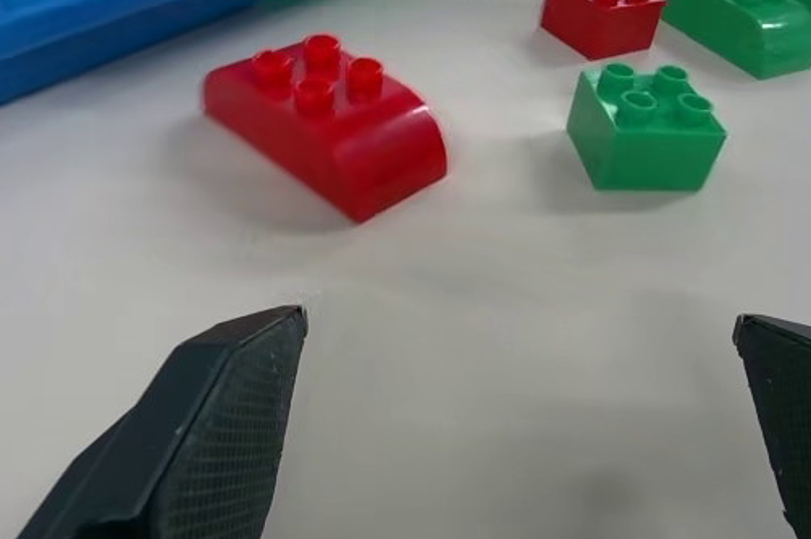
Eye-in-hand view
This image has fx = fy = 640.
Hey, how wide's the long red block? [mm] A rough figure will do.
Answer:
35 millimeters.
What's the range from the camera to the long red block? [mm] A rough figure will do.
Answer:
144 millimeters.
